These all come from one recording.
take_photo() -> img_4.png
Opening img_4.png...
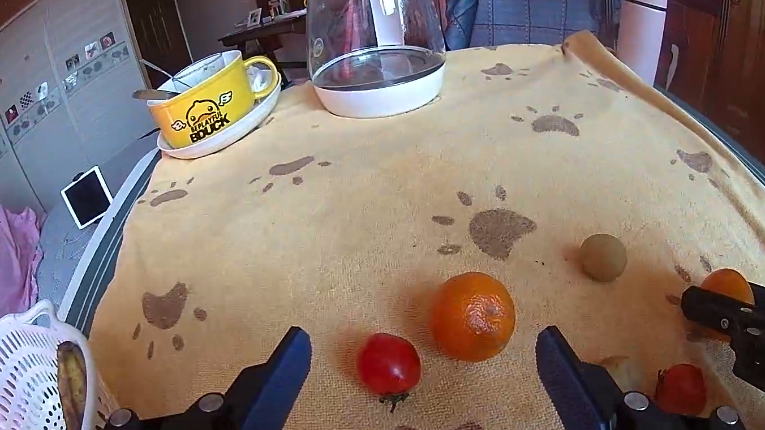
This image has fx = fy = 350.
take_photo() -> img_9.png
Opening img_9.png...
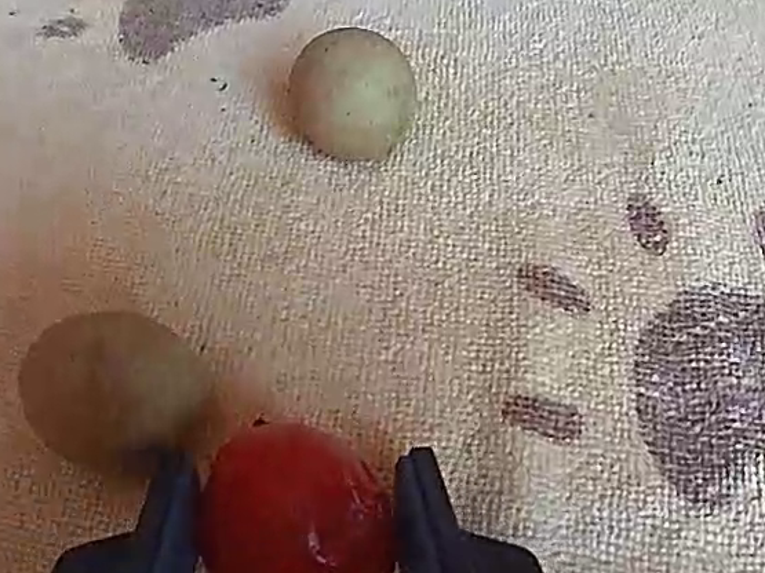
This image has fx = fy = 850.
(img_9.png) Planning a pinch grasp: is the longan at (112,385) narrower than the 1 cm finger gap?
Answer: Nope.
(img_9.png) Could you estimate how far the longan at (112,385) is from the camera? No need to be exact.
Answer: 13 cm.
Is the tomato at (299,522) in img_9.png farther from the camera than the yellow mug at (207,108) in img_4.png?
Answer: Nope.
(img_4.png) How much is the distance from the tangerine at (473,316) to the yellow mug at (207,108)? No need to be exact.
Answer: 35 cm.
